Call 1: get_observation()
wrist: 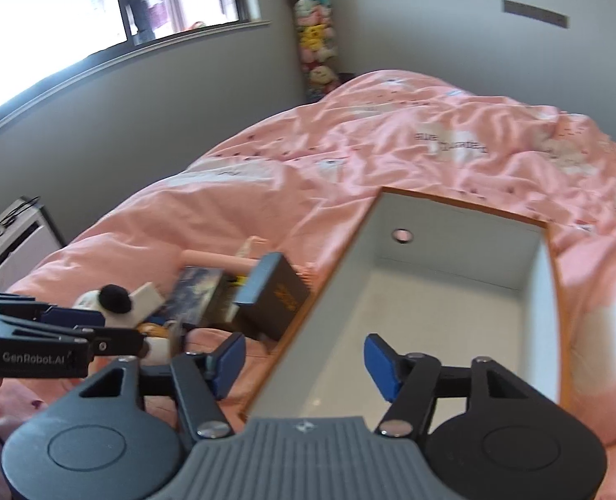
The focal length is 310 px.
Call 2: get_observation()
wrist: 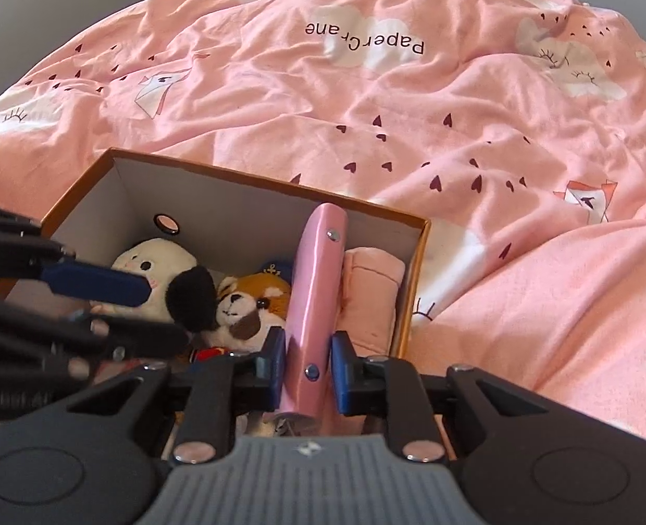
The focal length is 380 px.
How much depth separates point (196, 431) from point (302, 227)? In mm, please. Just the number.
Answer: 176
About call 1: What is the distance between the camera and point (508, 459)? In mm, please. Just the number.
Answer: 40
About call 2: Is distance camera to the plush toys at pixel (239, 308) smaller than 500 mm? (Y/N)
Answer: Y
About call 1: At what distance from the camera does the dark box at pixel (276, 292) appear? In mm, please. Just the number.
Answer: 337
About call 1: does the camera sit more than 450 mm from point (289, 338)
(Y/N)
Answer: N
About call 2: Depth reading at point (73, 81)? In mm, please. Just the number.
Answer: 453
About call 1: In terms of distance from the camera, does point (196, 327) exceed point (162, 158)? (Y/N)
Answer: N
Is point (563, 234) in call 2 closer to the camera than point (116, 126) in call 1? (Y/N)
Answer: Y
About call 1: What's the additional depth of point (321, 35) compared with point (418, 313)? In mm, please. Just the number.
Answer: 1425
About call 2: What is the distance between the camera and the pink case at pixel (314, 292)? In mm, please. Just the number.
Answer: 141
